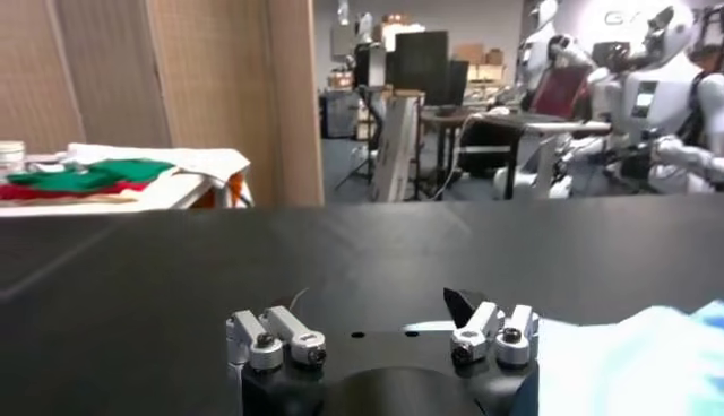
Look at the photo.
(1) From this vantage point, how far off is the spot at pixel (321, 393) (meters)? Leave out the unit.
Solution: 0.139
